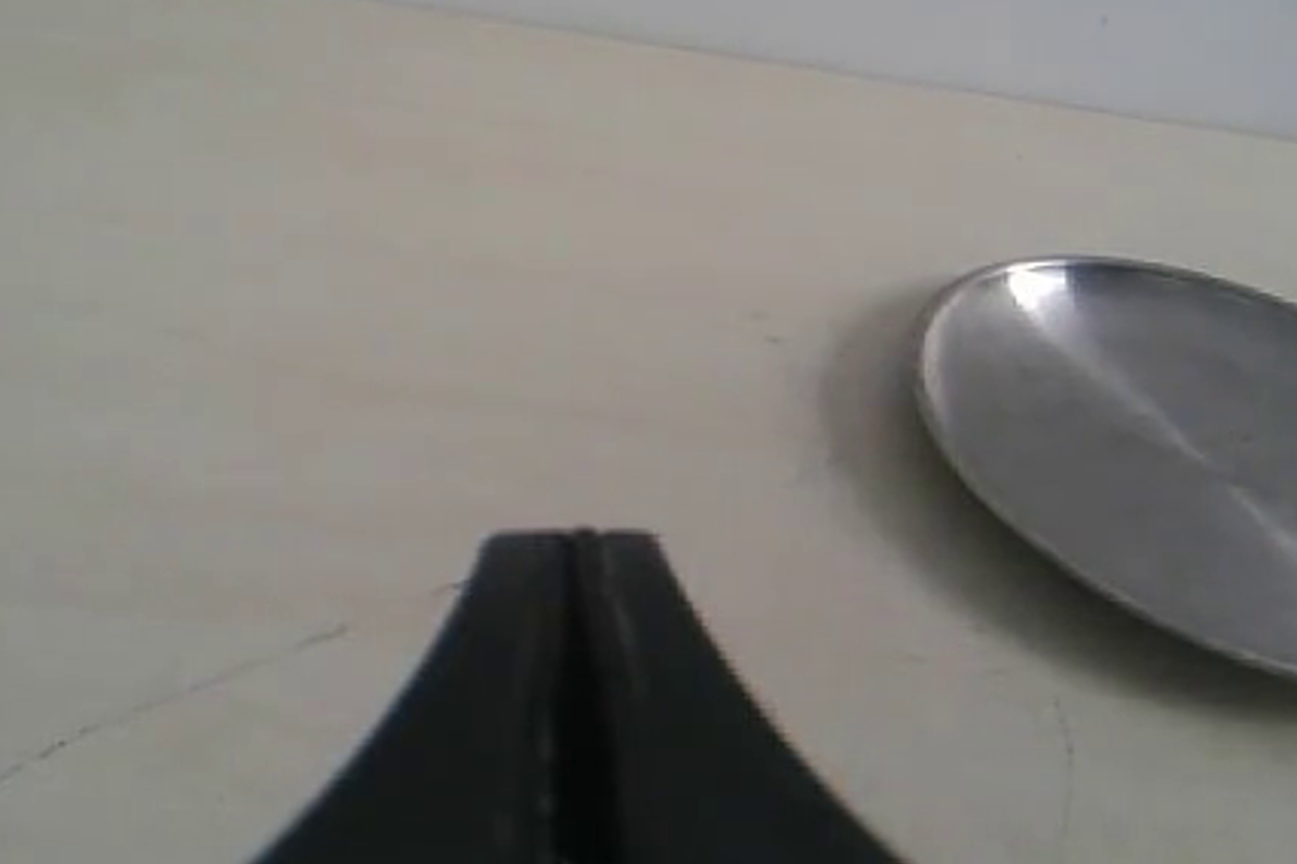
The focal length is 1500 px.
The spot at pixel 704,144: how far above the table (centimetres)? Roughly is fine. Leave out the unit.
0
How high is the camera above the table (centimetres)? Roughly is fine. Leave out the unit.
28
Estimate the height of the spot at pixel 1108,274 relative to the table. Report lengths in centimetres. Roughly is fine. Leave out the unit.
2
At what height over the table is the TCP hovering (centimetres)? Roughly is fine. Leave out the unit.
20
